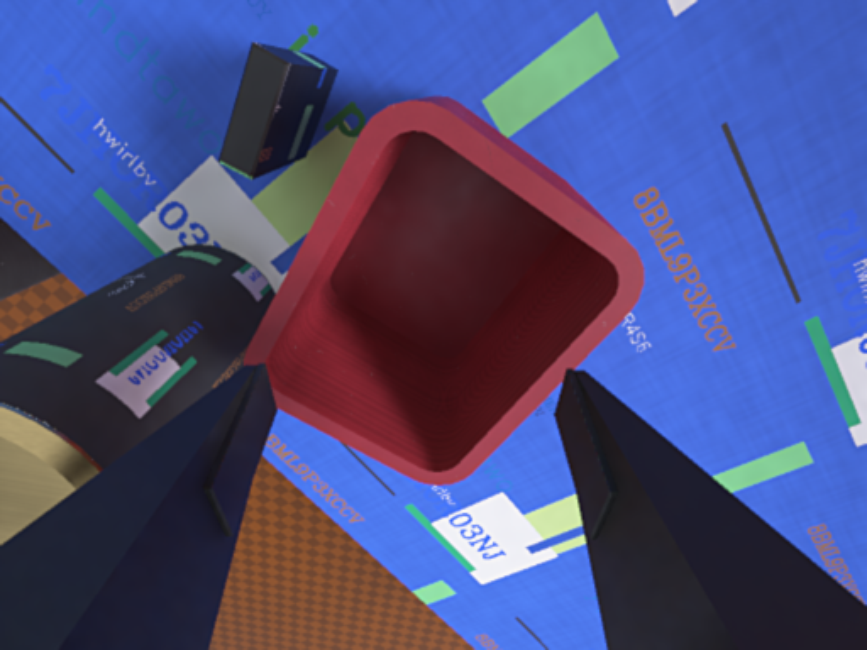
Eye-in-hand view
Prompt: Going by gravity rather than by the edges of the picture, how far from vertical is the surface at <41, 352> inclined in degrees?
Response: 0

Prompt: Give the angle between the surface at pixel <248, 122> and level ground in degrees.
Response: 0

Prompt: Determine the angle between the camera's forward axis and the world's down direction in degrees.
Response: 28

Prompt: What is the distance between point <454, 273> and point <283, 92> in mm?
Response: 97

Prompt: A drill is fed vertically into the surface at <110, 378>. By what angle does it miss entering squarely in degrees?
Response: 90

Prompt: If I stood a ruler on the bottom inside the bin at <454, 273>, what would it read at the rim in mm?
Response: 74

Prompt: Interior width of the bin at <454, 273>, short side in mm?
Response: 71

